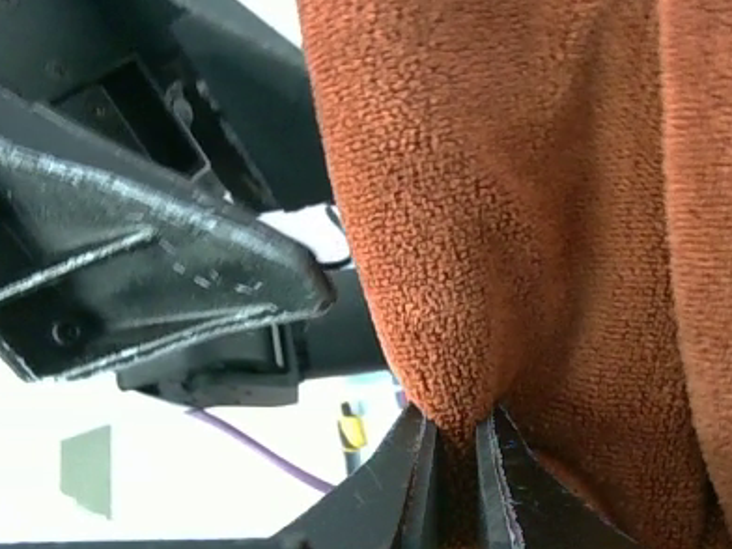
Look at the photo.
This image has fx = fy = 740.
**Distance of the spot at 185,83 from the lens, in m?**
0.198 m

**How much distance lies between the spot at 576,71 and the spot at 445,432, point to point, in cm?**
6.6 cm

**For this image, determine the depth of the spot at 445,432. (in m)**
0.126 m

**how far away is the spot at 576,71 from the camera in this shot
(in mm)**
126 mm

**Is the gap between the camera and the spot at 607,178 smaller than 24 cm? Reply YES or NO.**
YES

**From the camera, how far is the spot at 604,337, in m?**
0.132 m

